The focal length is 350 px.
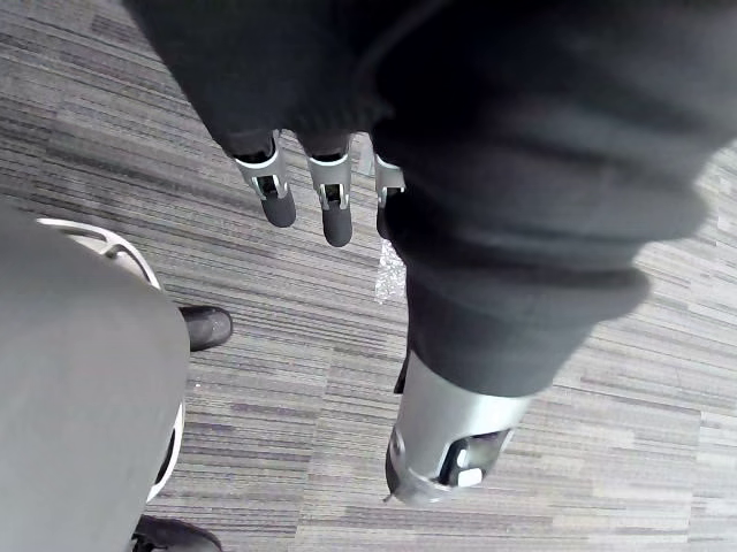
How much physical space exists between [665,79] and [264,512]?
0.700 m

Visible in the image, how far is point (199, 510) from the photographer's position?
1.799 feet

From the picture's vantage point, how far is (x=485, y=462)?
0.371 feet

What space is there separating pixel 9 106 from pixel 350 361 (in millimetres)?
650

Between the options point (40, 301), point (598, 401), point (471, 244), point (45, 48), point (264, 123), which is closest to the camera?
point (471, 244)

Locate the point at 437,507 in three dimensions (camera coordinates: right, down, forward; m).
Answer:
(0.116, 0.420, 0.664)

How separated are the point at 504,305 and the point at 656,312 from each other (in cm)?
103.2

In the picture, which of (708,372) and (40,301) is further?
(708,372)

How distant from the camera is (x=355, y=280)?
0.637m

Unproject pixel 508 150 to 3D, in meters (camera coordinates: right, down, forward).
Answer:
(0.019, -0.020, 0.050)

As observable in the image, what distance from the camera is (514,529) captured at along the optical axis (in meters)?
0.713

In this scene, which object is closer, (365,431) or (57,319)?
(57,319)

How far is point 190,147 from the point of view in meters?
0.570

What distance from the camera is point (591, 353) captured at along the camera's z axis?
2.576ft

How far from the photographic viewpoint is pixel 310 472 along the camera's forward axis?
600mm

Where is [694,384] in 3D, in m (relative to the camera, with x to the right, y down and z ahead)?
(0.816, 0.246, 0.879)

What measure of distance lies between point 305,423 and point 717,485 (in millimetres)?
1107

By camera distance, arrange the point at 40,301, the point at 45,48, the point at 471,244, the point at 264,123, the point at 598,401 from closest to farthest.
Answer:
the point at 471,244 → the point at 264,123 → the point at 40,301 → the point at 45,48 → the point at 598,401

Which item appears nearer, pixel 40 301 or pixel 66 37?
pixel 40 301

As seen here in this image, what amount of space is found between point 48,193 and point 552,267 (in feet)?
2.271

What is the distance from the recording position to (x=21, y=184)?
49.6 centimetres

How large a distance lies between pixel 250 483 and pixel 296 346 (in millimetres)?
232

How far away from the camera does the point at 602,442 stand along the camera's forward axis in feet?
2.581
